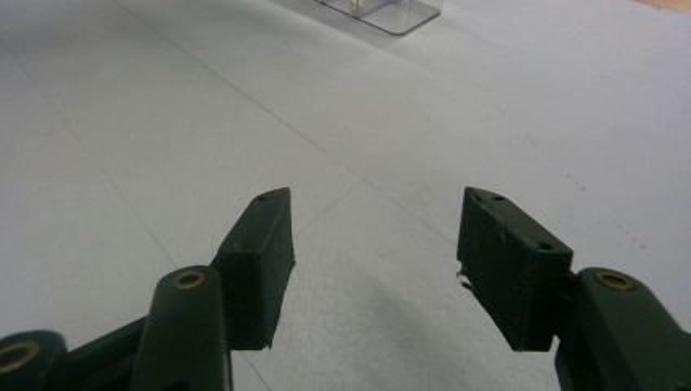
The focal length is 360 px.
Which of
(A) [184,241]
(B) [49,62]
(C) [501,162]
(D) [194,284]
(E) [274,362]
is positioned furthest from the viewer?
(B) [49,62]

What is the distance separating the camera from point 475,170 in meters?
0.18

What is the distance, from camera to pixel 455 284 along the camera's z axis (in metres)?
0.15

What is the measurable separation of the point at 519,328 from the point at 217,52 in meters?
0.26

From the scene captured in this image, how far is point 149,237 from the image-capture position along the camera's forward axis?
0.16m

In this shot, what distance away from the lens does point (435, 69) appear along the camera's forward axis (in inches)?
9.45

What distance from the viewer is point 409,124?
0.677 ft

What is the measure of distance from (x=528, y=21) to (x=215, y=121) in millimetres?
250

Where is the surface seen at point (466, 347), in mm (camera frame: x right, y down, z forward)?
(45, 57, 131)

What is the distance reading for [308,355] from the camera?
5.14 inches

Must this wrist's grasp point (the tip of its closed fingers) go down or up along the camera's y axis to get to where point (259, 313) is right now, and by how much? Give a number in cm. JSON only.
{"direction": "down", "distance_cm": 1.6}

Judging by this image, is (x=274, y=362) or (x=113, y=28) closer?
(x=274, y=362)

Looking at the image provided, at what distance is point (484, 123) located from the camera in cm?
20.6

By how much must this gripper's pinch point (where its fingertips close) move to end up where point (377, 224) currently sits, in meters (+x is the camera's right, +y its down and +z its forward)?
(0.006, 0.007, 0.053)

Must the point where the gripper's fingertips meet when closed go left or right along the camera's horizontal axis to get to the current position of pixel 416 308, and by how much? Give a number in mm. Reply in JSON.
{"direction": "right", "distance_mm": 20}

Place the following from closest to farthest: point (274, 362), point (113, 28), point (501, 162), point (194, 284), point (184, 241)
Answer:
1. point (194, 284)
2. point (274, 362)
3. point (184, 241)
4. point (501, 162)
5. point (113, 28)

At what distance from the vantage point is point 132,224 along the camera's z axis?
0.551ft

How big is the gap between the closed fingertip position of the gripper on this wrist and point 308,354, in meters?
0.06

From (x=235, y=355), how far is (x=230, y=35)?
0.786ft

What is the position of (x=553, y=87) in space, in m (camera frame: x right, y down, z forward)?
(0.134, -0.069, 0.226)

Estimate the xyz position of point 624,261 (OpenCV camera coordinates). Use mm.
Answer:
(120, 29, 151)

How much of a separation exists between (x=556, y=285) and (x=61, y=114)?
0.27 m

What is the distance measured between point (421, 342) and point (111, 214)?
0.15 meters

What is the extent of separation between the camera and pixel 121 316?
14.1 cm

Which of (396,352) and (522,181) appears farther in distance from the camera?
(522,181)

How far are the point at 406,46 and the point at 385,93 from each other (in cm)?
6.0

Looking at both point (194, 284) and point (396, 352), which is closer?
point (194, 284)
